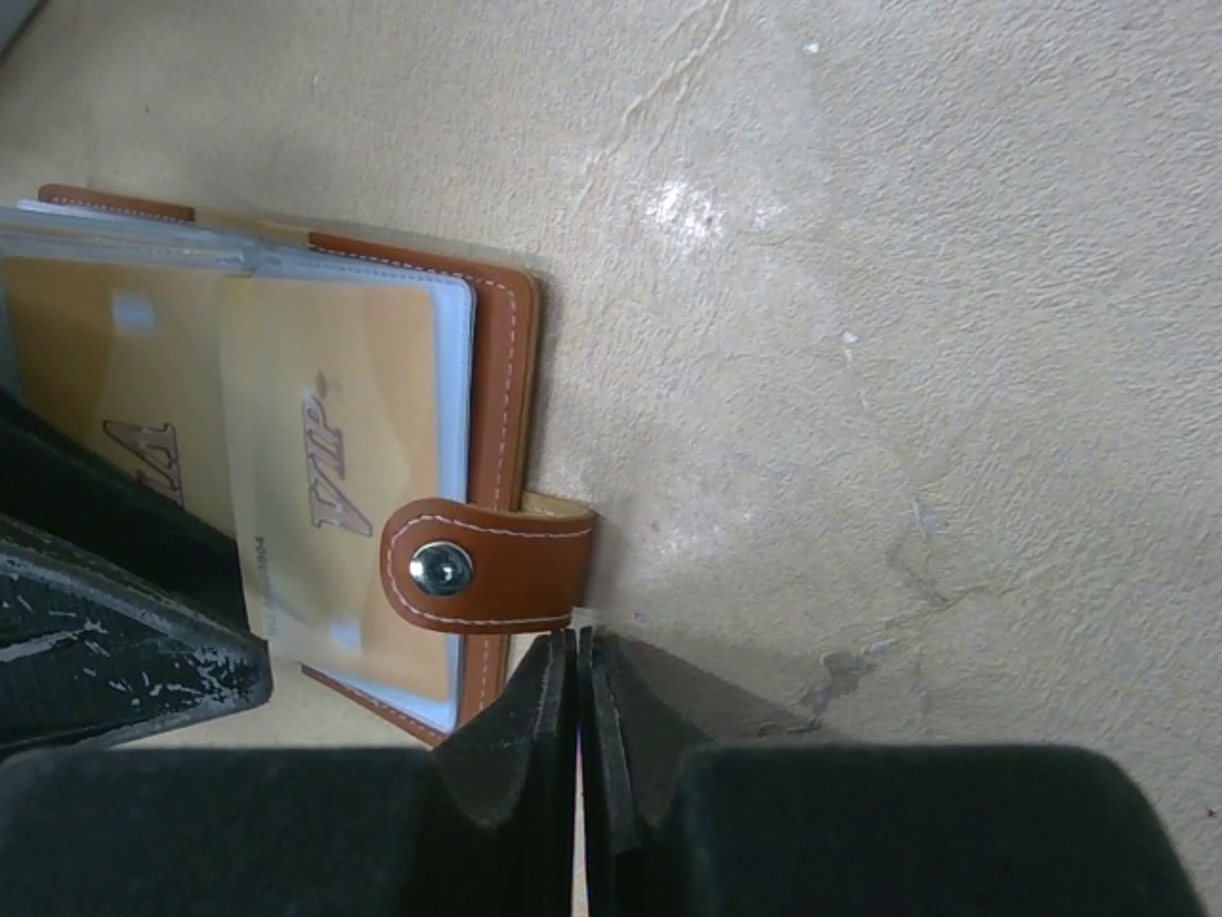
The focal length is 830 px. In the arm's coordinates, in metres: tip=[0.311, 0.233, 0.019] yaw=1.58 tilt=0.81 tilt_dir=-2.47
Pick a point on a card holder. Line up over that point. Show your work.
Card holder: at (518, 530)
Where the gripper would land: (599, 606)
Gap right in the image ≈ -0.002 m
Gap up in the image ≈ 0.019 m
Image right, in the arm's axes = (cos(yaw), sin(yaw)) = (cos(1.58), sin(1.58)) = (-0.009, 1.000)
Image up, in the arm's axes = (-sin(yaw), cos(yaw)) = (-1.000, -0.009)
Move = gap right · image right + gap up · image up = -0.002 · (-0.009, 1.000) + 0.019 · (-1.000, -0.009) = (-0.019, -0.002) m
New position = tip + move = (0.311, 0.233) + (-0.019, -0.002) = (0.292, 0.231) m
Distance to move = √((-0.019)² + (-0.002)²) = 0.019 m
Lined up before the move (within 0.02 m)? 0.019 < 0.02, so yes
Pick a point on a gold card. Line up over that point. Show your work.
Gold card: at (325, 342)
Where the gripper would land: (599, 606)
Gap right in the image ≈ -0.053 m
Gap up in the image ≈ 0.047 m
Image right, in the arm's axes = (cos(yaw), sin(yaw)) = (cos(1.58), sin(1.58)) = (-0.009, 1.000)
Image up, in the arm's axes = (-sin(yaw), cos(yaw)) = (-1.000, -0.009)
Move = gap right · image right + gap up · image up = -0.053 · (-0.009, 1.000) + 0.047 · (-1.000, -0.009) = (-0.047, -0.053) m
New position = tip + move = (0.311, 0.233) + (-0.047, -0.053) = (0.264, 0.180) m
Distance to move = √((-0.047)² + (-0.053)²) = 0.071 m
Lined up before the move (within 0.02 m)? 0.071 ≥ 0.02, so no
